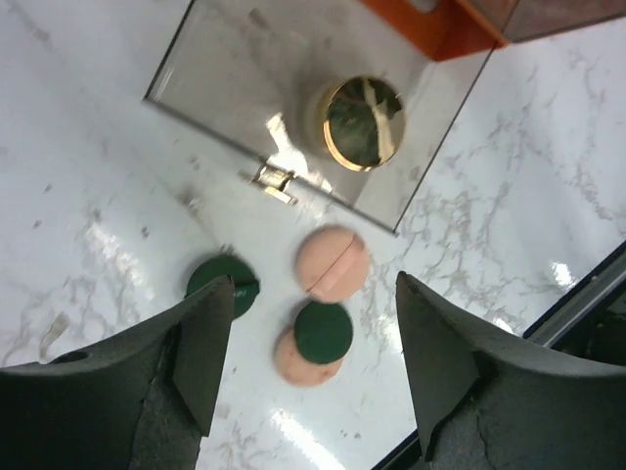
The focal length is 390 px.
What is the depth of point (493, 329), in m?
0.093
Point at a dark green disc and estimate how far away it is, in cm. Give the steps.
Location: (323, 327)
Endpoints: (323, 304), (323, 363)
Apparent size = 363 − 304 = 59 px
Actual size ≈ 4.6 cm
Depth = focal length × actual size / apparent size = 390 × 4.6 / 59 = 30.4 cm
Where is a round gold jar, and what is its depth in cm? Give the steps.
Location: (357, 119)
Endpoints: (310, 139), (404, 110)
Apparent size = √((404 − 310)² + (139 − 110)²) = 98 px
Actual size ≈ 6.1 cm
Depth = focal length × actual size / apparent size = 390 × 6.1 / 98 = 24.3 cm
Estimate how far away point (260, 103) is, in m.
0.256
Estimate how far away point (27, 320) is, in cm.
24.0
